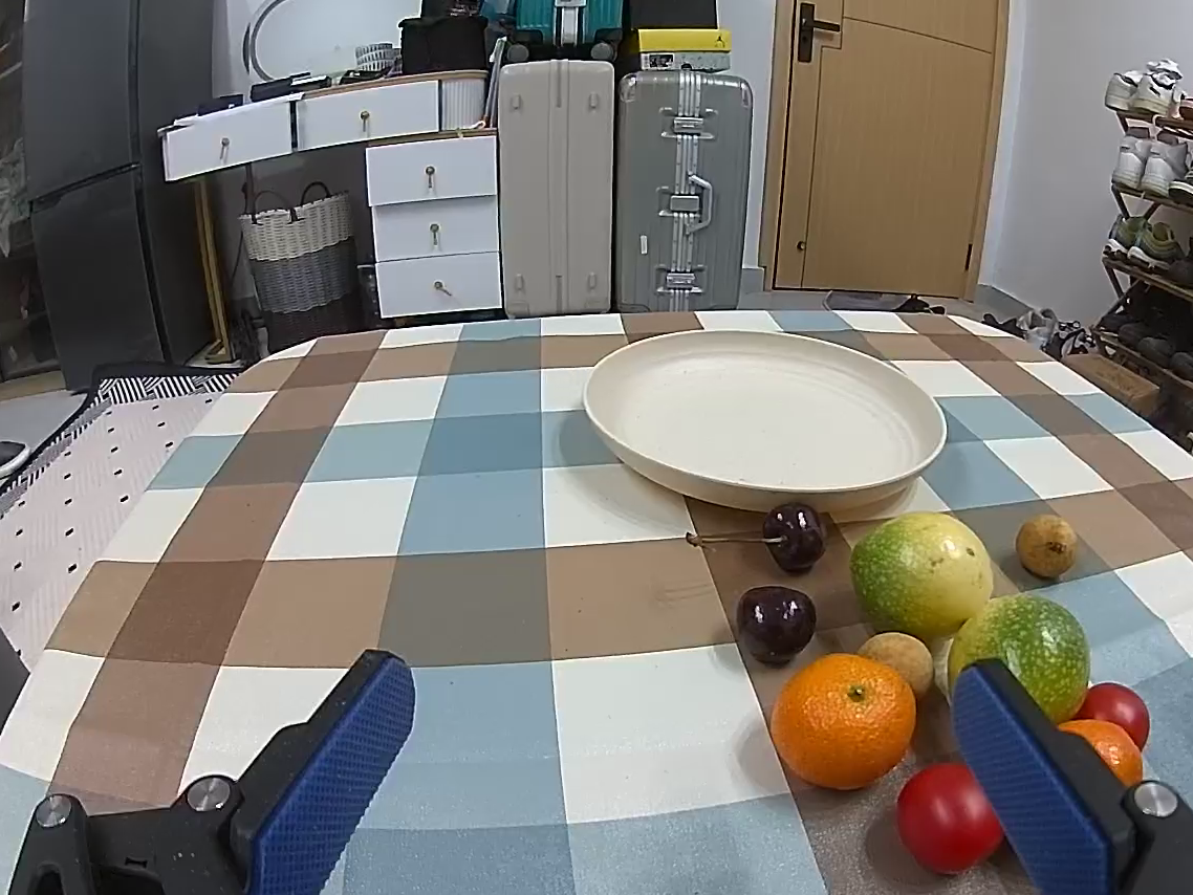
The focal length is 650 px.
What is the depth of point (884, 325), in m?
0.690
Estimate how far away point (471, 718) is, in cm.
23.5
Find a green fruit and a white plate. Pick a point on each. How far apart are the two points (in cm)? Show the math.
Green fruit: pixel (922, 576), depth ≈ 25.3 cm
White plate: pixel (741, 421), depth ≈ 45.5 cm
Offset across the image ≈ 9.7 cm
Depth offset = 45.5 − 25.3 = 20.2 cm
Total distance = √(offset across the image² + depth offset²) = √(9.7² + 20.2²) = 22.4 cm
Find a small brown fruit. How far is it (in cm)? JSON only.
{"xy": [1044, 544], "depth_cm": 31.3}
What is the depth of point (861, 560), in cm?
27.8
